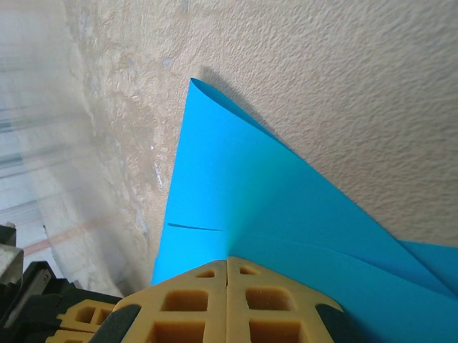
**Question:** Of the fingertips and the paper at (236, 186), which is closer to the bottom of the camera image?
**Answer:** the fingertips

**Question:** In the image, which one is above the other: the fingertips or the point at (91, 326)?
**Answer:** the fingertips

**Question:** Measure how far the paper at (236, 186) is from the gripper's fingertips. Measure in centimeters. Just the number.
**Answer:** 3.3

